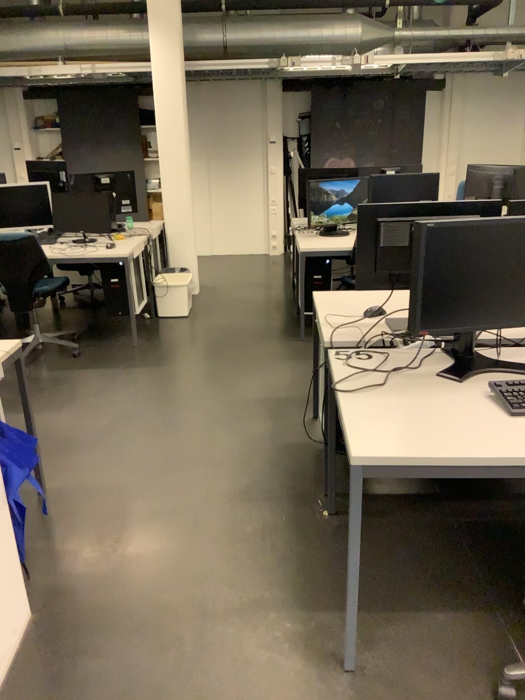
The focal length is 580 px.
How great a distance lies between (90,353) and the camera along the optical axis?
14.3ft

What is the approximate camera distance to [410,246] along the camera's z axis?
2305 millimetres

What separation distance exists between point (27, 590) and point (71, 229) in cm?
338

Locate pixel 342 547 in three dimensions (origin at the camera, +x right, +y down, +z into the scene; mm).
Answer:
(313, 796, 2271)

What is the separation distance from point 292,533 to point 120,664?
0.82m

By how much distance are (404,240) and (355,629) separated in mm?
1447

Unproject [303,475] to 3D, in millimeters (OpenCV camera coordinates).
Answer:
(198, 627, 2742)

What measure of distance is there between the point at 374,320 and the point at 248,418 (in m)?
1.09

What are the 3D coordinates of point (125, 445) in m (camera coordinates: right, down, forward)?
(-0.71, 0.54, 3.04)

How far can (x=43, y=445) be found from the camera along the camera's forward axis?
120 inches

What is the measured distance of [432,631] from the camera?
73.1 inches

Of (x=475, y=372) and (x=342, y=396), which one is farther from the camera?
(x=475, y=372)

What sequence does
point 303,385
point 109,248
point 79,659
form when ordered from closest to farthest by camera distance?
point 79,659
point 303,385
point 109,248

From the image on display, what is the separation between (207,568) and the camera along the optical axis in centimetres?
215

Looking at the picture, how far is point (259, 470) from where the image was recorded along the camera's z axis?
9.16 feet

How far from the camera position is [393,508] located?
244 centimetres

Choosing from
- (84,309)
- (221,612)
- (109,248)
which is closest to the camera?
(221,612)

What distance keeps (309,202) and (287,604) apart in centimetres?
347

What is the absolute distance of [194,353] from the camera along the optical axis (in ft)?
14.1

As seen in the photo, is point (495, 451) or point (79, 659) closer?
point (495, 451)

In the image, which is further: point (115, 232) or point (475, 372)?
point (115, 232)

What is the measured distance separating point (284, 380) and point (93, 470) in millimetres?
1438

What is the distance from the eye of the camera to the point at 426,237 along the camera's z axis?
5.99 ft
